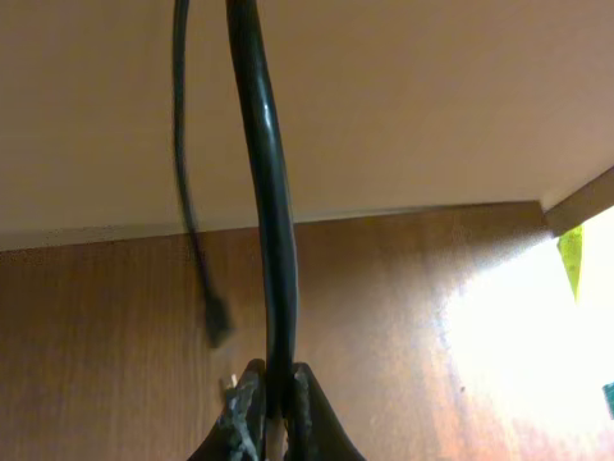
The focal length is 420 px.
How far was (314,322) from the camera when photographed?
1.427 feet

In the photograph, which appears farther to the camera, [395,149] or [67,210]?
[67,210]

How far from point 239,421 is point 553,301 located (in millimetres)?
470

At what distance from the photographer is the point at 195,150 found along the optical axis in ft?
1.070

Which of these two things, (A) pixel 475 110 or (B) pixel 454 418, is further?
(B) pixel 454 418

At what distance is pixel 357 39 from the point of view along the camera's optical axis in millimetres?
235

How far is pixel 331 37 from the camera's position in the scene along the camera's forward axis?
23.2 cm

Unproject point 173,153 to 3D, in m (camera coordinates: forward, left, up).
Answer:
(0.328, 0.108, 0.062)

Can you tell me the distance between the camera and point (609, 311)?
45.5 centimetres

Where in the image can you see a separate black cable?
[269, 181]

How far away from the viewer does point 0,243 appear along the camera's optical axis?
18.11 inches

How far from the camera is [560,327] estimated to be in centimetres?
43.7

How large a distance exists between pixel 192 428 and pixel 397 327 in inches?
8.93

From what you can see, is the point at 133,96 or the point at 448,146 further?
the point at 448,146

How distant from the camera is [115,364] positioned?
0.417 m

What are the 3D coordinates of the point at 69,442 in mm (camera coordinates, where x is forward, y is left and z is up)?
(390, 231, -207)

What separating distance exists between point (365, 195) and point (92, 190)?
0.874ft

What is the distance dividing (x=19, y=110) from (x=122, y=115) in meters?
0.066
